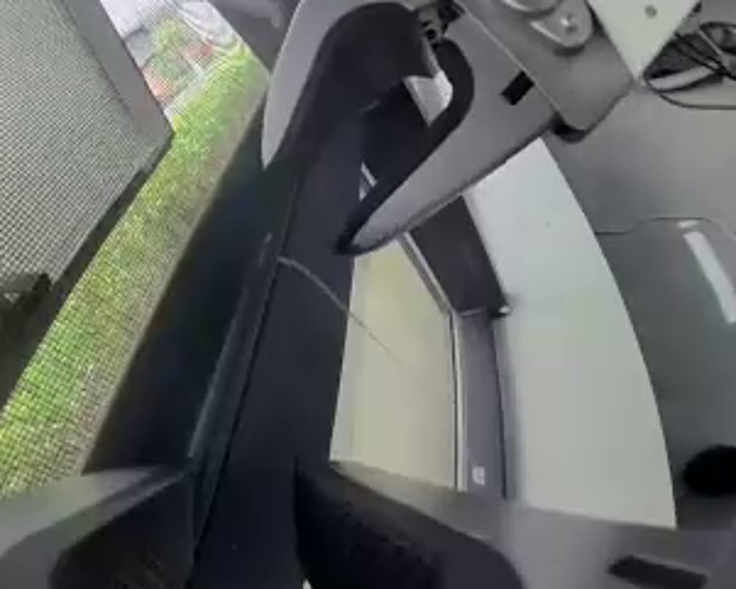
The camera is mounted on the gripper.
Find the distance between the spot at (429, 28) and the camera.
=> about 124 mm
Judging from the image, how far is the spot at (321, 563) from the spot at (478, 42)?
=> about 169 mm
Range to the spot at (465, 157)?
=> about 135 mm
